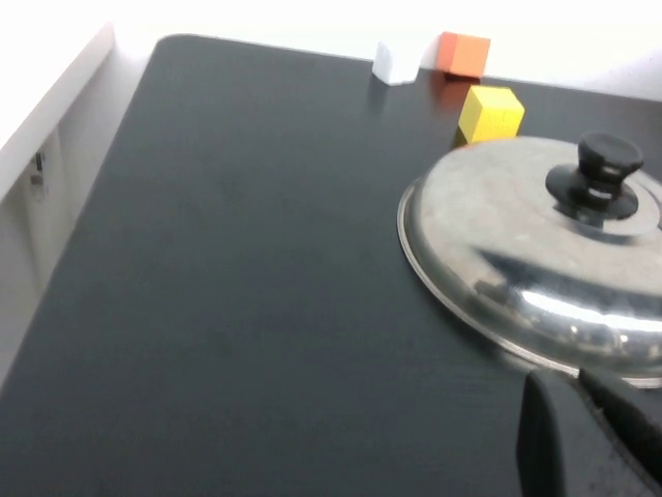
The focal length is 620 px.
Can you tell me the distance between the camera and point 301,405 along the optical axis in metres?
0.276

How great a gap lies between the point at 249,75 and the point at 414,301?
29.5 cm

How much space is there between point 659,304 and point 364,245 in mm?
159

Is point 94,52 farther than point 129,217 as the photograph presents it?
Yes

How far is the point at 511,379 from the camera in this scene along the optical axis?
1.014ft

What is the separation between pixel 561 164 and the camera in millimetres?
398

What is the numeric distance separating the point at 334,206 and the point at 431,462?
18.7cm

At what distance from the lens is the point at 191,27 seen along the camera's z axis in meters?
0.600

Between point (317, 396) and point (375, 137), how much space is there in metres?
0.264

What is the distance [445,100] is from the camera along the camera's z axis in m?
0.566

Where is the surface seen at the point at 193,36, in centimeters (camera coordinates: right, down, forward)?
(-12.5, -20.7, 59.2)

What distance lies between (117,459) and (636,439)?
204mm

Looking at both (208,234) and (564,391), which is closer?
(564,391)

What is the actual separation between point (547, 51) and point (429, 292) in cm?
39.7

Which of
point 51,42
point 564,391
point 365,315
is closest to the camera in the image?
point 564,391

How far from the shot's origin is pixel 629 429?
0.090 metres

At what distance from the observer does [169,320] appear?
303 millimetres

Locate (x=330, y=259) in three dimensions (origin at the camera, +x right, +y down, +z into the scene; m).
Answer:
(0.002, 0.001, 0.359)

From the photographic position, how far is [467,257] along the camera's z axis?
345 millimetres

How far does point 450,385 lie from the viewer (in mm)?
299

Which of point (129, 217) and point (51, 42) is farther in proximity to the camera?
point (51, 42)

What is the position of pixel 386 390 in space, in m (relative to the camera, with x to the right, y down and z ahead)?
(0.027, 0.062, 0.290)

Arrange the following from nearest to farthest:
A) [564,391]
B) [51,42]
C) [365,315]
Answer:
[564,391]
[365,315]
[51,42]
